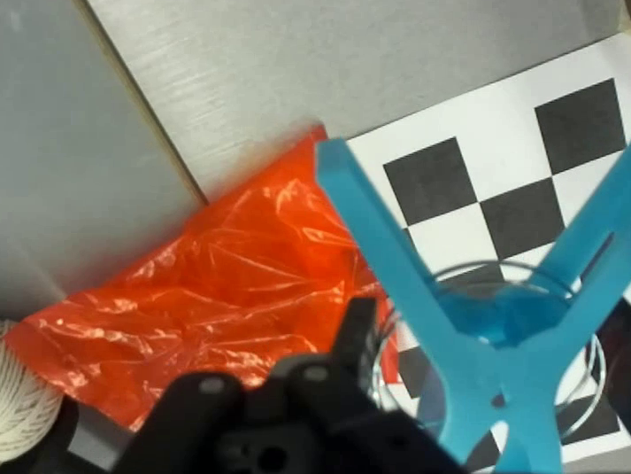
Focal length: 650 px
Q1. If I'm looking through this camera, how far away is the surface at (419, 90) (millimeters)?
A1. 313

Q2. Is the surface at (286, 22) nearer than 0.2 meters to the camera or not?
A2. no

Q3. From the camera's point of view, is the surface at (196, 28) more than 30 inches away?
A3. no

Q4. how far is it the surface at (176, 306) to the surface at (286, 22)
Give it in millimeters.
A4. 155

